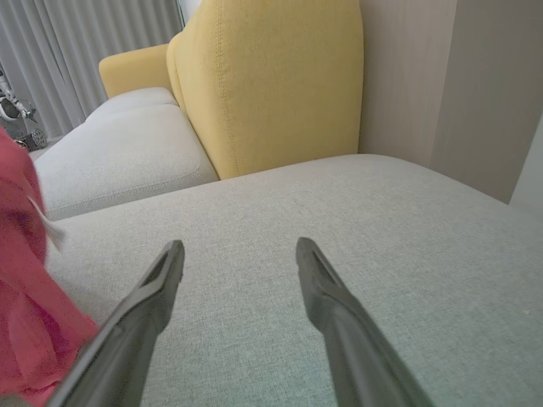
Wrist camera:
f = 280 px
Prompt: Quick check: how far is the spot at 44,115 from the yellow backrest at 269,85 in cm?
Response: Roughly 371.0cm.

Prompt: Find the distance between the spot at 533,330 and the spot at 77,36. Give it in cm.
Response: About 399.0cm.

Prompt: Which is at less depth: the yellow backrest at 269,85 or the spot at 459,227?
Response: I'd say the spot at 459,227.

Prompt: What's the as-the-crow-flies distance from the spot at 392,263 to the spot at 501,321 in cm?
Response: About 7.9cm apart.

